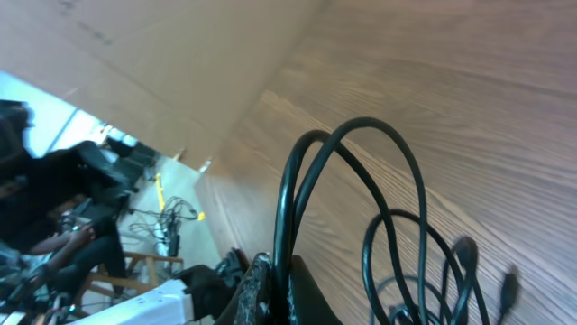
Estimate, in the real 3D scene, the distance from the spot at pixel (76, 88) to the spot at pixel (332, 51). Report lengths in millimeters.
Roughly 699 mm
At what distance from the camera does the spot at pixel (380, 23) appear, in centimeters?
Roughly 74.6 cm
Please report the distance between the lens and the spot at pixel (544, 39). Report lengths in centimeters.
Roughly 45.4 cm
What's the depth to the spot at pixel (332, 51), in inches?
Roughly 32.8 in
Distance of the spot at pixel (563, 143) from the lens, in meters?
Roughly 0.377 m
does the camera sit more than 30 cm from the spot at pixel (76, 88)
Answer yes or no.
Yes
